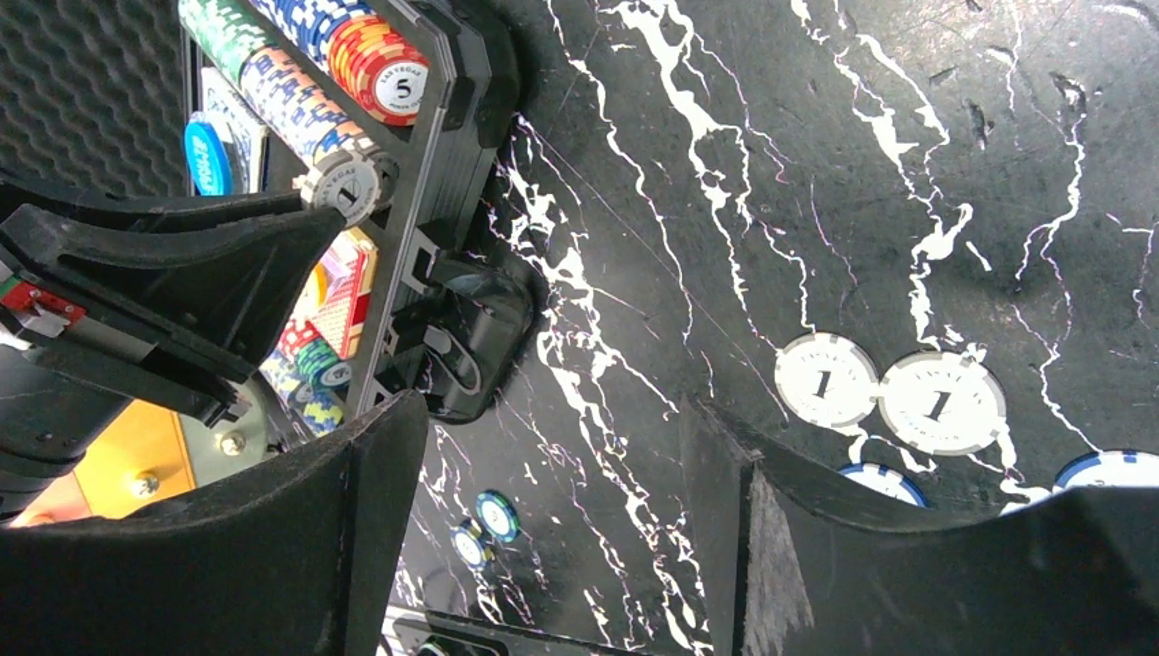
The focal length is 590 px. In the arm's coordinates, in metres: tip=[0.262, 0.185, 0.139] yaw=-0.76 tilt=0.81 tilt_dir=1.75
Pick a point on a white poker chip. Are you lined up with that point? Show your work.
White poker chip: at (1124, 468)
Where the gripper would land if lowered straight down: (761, 277)
Offset right in the picture ≈ 0.123 m
Offset up in the picture ≈ -0.035 m
Picture right, in the arm's axes = (cos(yaw), sin(yaw)) = (cos(-0.76), sin(-0.76)) = (0.725, -0.689)
Picture up, in the arm's axes = (-sin(yaw), cos(yaw)) = (0.689, 0.725)
Move = offset right * picture right + offset up * picture up = 0.123 * (0.725, -0.689) + (-0.035) * (0.689, 0.725) = (0.065, -0.110) m
New position = tip + move = (0.262, 0.185) + (0.065, -0.110) = (0.327, 0.075) m
Distance to move = sqrt(0.065^2 + (-0.110)^2) = 0.128 m
Lined up (within 0.02 m)? 0.128 >= 0.02, so no
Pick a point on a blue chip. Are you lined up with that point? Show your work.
Blue chip: at (207, 157)
Where the gripper would land if lowered straight down: (761, 277)
Offset right in the picture ≈ -0.317 m
Offset up in the picture ≈ 0.027 m
Picture right, in the arm's axes = (cos(yaw), sin(yaw)) = (cos(-0.76), sin(-0.76)) = (0.725, -0.689)
Picture up, in the arm's axes = (-sin(yaw), cos(yaw)) = (0.689, 0.725)
Move = offset right * picture right + offset up * picture up = -0.317 * (0.725, -0.689) + 0.027 * (0.689, 0.725) = (-0.211, 0.238) m
New position = tip + move = (0.262, 0.185) + (-0.211, 0.238) = (0.051, 0.423) m
Distance to move = sqrt((-0.211)^2 + 0.238^2) = 0.318 m
Lined up (within 0.02 m)? 0.318 >= 0.02, so no
